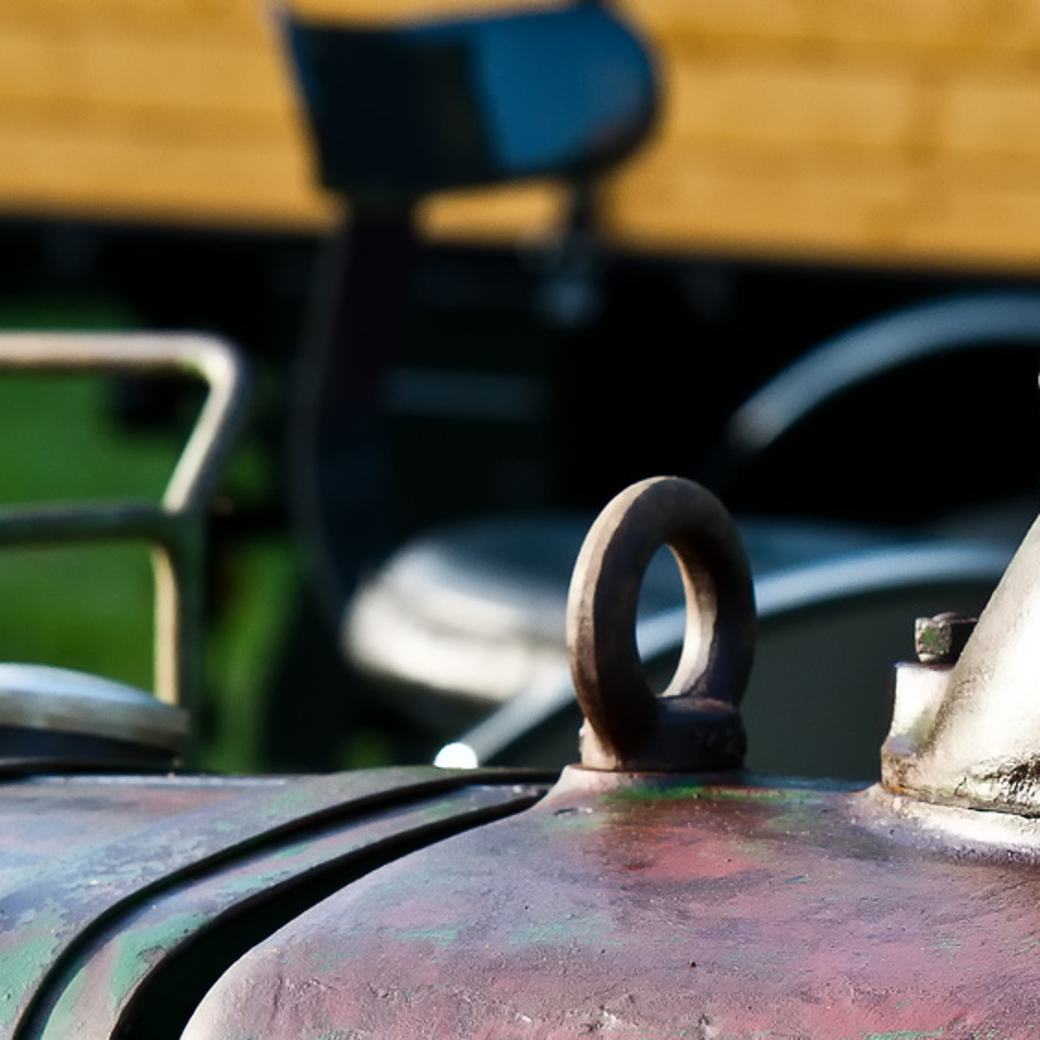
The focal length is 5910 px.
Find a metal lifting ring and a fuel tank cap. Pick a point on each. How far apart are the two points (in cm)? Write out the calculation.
Metal lifting ring: pixel (703, 635), depth ≈ 162.1 cm
Fuel tank cap: pixel (21, 718), depth ≈ 176.1 cm
Offset across the image ≈ 21.4 cm
Depth offset = 176.1 - 162.1 = 14.0 cm
Distance = sqrt(offset across the image^2 + depth offset^2) = sqrt(21.4^2 + 14.0^2) = 25.6 cm
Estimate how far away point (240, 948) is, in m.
1.49
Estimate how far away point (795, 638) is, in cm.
231.1
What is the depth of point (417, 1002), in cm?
142.7
